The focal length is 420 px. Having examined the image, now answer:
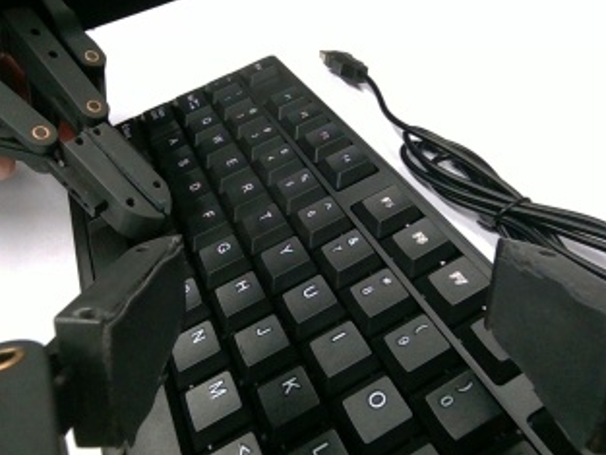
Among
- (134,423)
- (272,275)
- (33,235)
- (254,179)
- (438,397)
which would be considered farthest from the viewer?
(33,235)

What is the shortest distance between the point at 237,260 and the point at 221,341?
29 millimetres

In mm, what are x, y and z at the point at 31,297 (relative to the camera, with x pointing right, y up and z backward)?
(-116, -30, -177)

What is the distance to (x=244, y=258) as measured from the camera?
14.8 cm

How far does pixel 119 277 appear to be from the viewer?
0.221 feet

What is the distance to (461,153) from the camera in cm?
17.4

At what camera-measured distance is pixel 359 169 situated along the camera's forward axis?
165 millimetres

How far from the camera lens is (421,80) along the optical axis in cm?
23.4

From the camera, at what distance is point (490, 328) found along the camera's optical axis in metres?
0.094

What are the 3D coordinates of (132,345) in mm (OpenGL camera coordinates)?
(-26, -18, -62)

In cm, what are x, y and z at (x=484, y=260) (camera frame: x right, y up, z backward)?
(5.6, -1.0, -13.2)

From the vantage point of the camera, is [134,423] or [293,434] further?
[293,434]

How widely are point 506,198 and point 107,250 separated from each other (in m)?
0.154

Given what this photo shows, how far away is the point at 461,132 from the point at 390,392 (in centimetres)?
13.8

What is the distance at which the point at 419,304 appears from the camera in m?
0.128

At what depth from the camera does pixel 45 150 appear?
0.140 metres

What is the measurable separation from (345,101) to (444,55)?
0.068m

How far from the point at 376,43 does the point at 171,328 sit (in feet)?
0.800

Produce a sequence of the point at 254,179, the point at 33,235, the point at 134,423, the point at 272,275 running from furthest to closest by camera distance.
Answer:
the point at 33,235
the point at 254,179
the point at 272,275
the point at 134,423

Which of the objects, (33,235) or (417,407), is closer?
(417,407)

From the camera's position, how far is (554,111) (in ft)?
0.660

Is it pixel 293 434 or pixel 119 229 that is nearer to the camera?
pixel 293 434

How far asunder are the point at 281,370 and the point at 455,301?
0.054m
